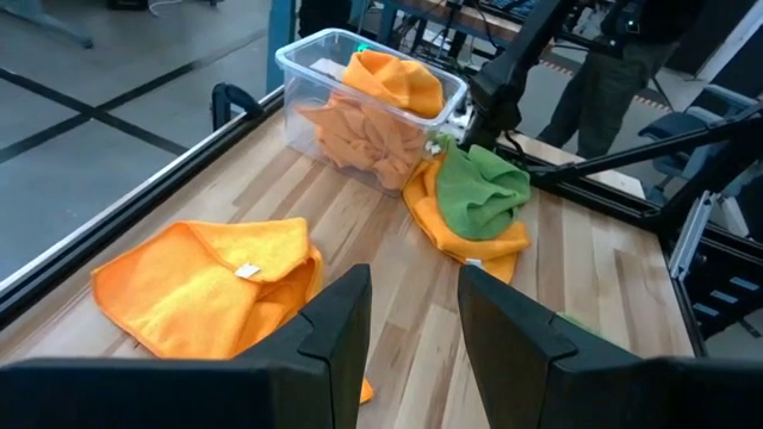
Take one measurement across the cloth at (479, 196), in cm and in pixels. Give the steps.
Real size: about 14.3 cm
Edges: (438, 172), (514, 217)
Size in the image = sqrt((514 - 438)^2 + (217 - 172)^2) = 88 px
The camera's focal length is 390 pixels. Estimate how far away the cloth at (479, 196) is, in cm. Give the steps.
Depth = focal length * real size / size in the image = 390 * 14.3 / 88 = 63.4 cm
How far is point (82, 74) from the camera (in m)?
2.112
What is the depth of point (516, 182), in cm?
67.4
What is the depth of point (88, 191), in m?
1.554
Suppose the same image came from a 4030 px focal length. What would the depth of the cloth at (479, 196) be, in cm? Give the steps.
Depth = focal length * real size / size in the image = 4030 * 14.3 / 88 = 654.9 cm
